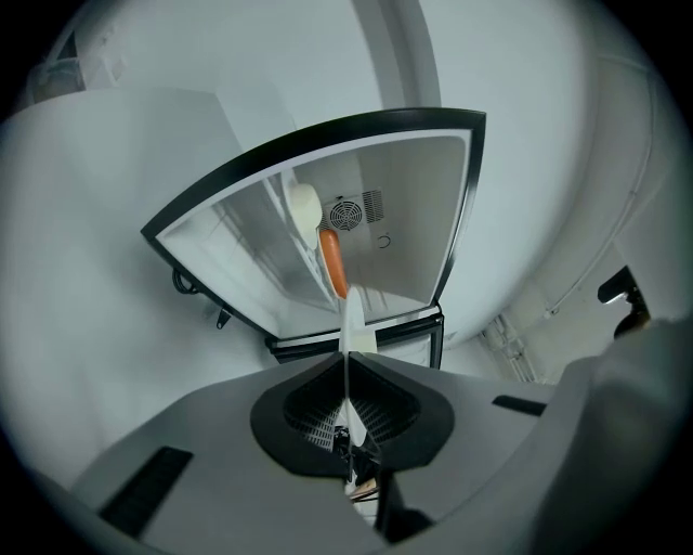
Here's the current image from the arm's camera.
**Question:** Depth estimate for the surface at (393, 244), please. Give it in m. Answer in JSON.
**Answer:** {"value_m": 0.491}

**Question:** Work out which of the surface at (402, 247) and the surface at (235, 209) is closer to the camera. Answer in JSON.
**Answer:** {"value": "surface at (235, 209)"}

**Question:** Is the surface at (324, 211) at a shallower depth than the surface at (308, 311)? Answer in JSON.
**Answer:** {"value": true}

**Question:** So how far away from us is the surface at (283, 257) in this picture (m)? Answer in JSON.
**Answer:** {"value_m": 0.477}

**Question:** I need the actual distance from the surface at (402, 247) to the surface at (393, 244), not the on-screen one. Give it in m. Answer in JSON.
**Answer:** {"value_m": 0.041}

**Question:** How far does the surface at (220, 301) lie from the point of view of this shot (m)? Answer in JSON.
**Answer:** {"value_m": 0.272}

